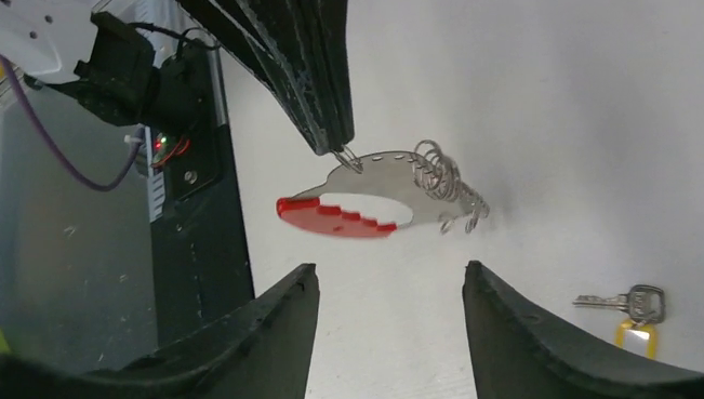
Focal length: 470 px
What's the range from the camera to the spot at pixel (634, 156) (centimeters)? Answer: About 29.9 cm
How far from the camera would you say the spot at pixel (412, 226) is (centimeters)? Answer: About 37.4 cm
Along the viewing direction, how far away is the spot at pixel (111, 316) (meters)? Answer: About 0.548 m
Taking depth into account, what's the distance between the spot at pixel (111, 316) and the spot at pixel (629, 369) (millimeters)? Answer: About 586 mm
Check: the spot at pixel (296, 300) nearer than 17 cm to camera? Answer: Yep
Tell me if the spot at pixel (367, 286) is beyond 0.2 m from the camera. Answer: Yep
